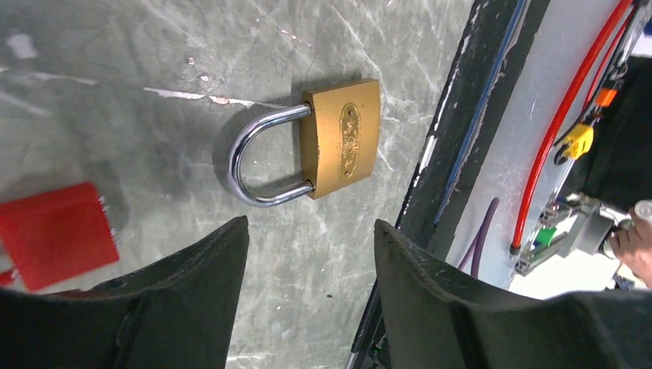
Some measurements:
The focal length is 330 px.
### What side-to-side motion aligns the claw with the padlock near [338, 111]? Answer in mm.
It's 13 mm right.

### What's the forward offset of the padlock near [338, 111] from the fingertips along the tool axis? Answer in mm.
69 mm.

